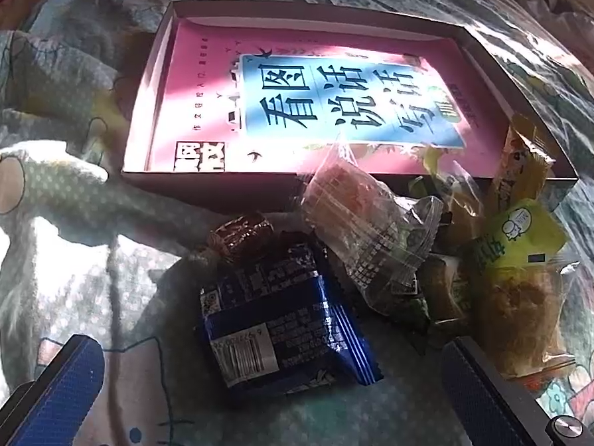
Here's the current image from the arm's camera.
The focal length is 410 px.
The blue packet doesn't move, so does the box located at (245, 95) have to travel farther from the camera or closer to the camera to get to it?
Closer.
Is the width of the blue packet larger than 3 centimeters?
Yep.
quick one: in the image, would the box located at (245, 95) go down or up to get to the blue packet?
Down.
